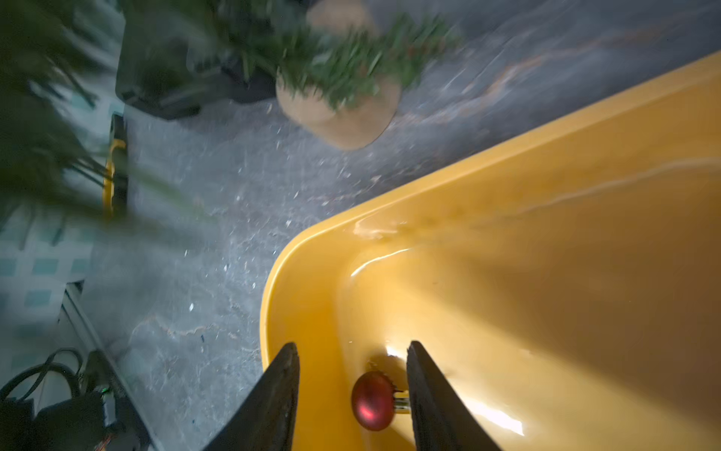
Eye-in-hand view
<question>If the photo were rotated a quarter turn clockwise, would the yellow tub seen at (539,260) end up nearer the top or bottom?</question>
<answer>bottom</answer>
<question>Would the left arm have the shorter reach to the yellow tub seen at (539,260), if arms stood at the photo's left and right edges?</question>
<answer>no</answer>
